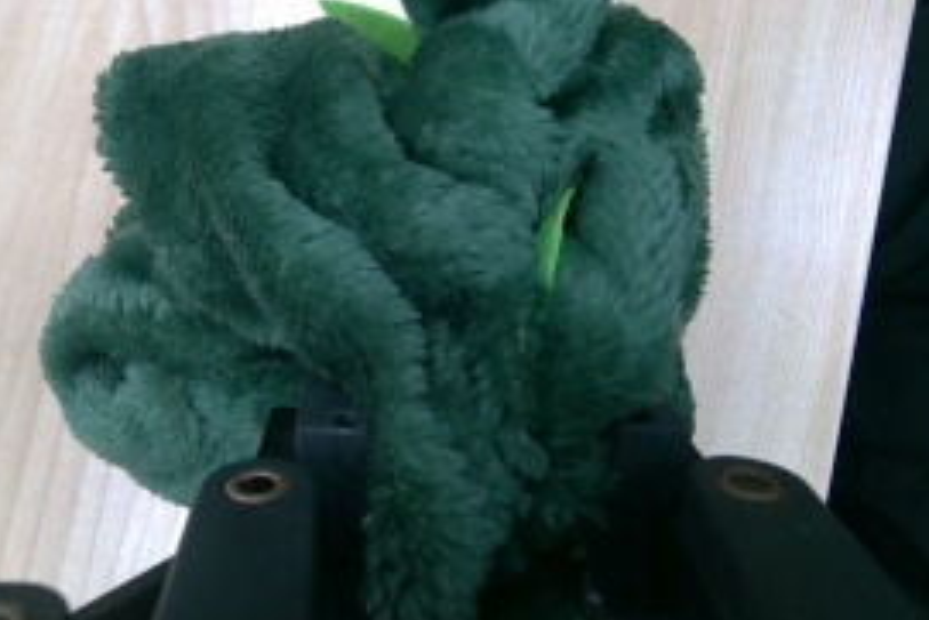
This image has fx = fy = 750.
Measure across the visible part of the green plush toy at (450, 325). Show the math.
Real size ~ 8.1 cm
Opposite edges: (49, 325), (683, 325)
Apparent size = 683 - 49 = 634 px
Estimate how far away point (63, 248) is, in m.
0.252
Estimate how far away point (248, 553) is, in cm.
6.4
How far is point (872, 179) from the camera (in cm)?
24.2
